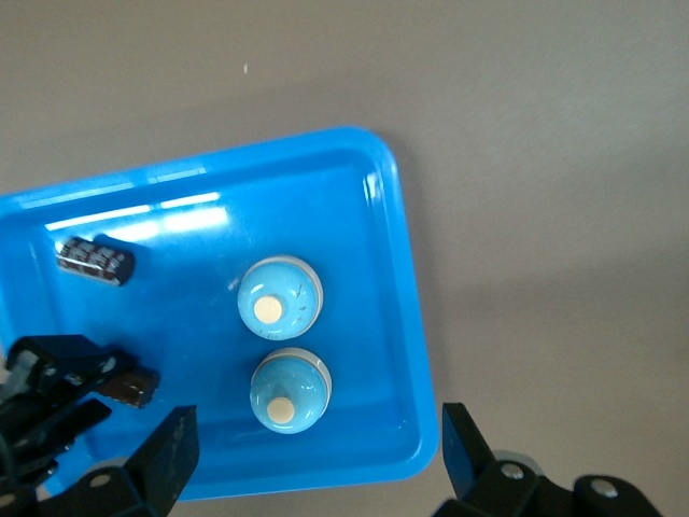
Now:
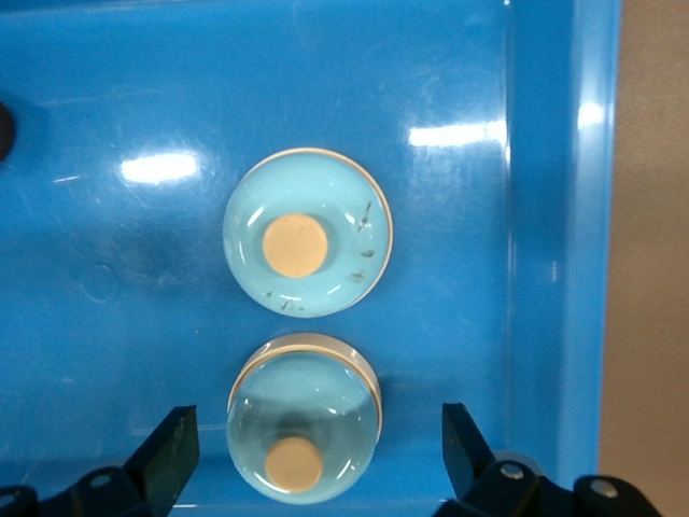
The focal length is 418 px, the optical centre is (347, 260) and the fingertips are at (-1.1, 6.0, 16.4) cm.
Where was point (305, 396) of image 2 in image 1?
[284, 377]
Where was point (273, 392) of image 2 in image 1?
[269, 376]
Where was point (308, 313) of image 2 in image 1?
[280, 338]
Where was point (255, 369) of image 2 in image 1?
[261, 367]
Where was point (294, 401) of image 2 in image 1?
[278, 380]
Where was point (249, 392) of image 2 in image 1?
[258, 377]
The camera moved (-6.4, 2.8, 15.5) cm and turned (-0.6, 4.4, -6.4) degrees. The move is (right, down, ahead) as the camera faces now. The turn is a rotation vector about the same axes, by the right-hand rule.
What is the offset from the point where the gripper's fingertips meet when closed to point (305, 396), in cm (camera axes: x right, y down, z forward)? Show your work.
Match in image 1: (284, 377)
Lens distortion: small
Corrected for the turn = (284, 377) rotated by (0.6, -4.4, 6.4) degrees = (238, 364)
Shift in x = 238 − 305 = -67 px
Pixels from centre = 238 − 347 = -109 px
Depth = (focal length × move right − pixels from centre × move ahead) / shift = (418 × (-6.4) − (-109) × 15.5) / (-67) = (-2675.2 − (-1689.5)) / (-67) = -985.7 / (-67) = 14.7 cm
Right of the camera = (x − centre x) × depth / focal length = (305 − 347) × 14.7 / 418 = -1.5 cm
Down from the camera = (y − centre y) × depth / focal length = (396 − 260) × 14.7 / 418 = 4.8 cm
From the fingertips = (right, down, depth) − fingertips = (-1.5, 4.8, 14.7) − (-1.1, 6.0, 16.4) = (-0.4, -1.2, -1.7) cm
Between the fingers? maybe
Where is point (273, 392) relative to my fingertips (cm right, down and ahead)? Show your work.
Match in image 1: (269, 376)
Lens distortion: small
Corrected for the turn = (269, 376) rotated by (0.6, -4.4, 6.4) degrees = (223, 362)
Shift in x = 223 − 273 = -50 px
Pixels from centre = 223 − 347 = -124 px
Depth = (focal length × move right − pixels from centre × move ahead) / shift = (418 × (-6.4) − (-124) × 15.5) / (-50) = (-2675.2 − (-1922)) / (-50) = -753.2 / (-50) = 15.1 cm
Right of the camera = (x − centre x) × depth / focal length = (273 − 347) × 15.1 / 418 = -2.7 cm
Down from the camera = (y − centre y) × depth / focal length = (392 − 260) × 15.1 / 418 = 4.8 cm
From the fingertips = (right, down, depth) − fingertips = (-2.7, 4.8, 15.1) − (-1.1, 6.0, 16.4) = (-1.6, -1.2, -1.3) cm
Between the fingers? maybe
